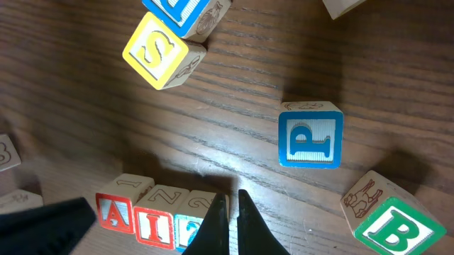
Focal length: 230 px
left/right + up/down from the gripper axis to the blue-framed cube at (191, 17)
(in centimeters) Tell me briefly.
1.6 cm left and 7.3 cm up, roughly.
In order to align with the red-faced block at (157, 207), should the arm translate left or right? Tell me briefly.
left
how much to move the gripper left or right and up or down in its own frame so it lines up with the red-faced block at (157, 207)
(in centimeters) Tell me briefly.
Move 4.5 cm left and 4.2 cm down.
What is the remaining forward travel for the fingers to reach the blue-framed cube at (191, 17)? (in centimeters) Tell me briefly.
The blue-framed cube at (191, 17): 5.2 cm.
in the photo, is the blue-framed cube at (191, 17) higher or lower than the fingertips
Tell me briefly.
The blue-framed cube at (191, 17) is higher in the photo.
